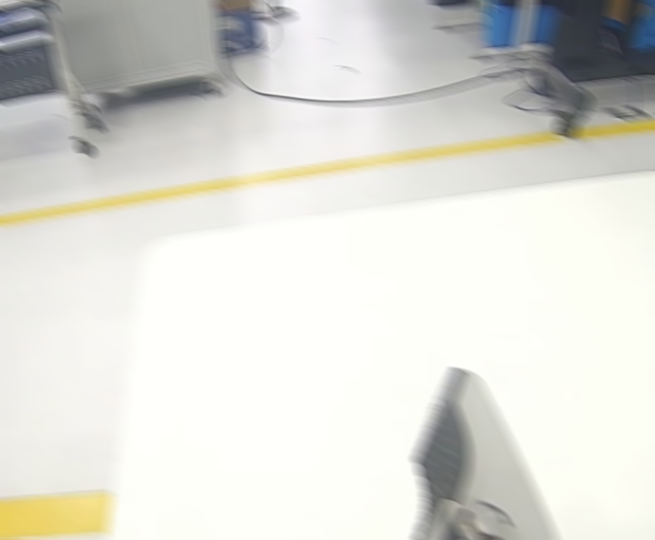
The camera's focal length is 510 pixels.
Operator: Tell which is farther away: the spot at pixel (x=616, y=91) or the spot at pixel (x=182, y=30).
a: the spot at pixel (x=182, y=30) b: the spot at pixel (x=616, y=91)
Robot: a
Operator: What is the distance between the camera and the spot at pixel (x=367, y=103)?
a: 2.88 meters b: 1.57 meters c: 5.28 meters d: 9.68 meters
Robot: a
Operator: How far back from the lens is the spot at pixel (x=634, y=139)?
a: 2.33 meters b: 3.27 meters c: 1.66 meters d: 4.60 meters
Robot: a
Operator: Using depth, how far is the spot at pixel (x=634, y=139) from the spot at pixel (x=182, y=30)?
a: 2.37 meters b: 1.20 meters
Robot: a
